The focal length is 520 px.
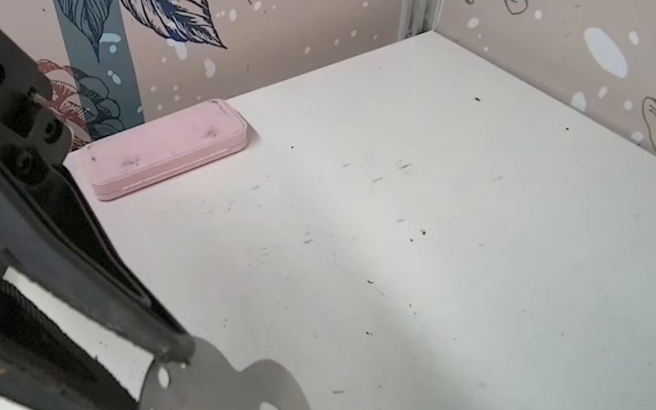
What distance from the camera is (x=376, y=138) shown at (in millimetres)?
675

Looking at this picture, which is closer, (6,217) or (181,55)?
(6,217)

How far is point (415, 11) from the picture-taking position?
90.4 cm

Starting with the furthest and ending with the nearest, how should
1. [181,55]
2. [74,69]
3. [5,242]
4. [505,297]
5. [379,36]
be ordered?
[379,36], [181,55], [74,69], [505,297], [5,242]

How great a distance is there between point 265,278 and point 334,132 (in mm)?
238

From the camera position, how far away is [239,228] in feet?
1.81

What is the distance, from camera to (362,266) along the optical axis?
52.6 cm

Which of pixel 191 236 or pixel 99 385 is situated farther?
pixel 191 236

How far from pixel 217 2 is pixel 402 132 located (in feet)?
0.99

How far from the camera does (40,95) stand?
0.466 feet

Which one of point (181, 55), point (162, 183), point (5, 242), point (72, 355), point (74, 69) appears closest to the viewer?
point (5, 242)

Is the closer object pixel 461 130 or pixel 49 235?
pixel 49 235

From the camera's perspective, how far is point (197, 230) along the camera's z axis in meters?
0.55

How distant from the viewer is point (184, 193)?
58.8 centimetres

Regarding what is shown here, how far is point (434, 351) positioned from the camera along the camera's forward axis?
465mm

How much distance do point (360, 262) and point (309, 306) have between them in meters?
0.07

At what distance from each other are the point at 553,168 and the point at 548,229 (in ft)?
0.30

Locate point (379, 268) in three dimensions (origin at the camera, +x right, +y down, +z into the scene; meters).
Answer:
(0.042, 0.056, 0.525)

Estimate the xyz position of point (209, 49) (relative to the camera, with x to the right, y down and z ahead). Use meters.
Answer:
(-0.174, -0.214, 0.759)

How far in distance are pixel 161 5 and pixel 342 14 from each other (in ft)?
0.95

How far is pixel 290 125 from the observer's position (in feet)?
2.27

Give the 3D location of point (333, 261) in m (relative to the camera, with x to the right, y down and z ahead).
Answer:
(0.000, 0.052, 0.528)

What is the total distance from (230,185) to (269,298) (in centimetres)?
16.3
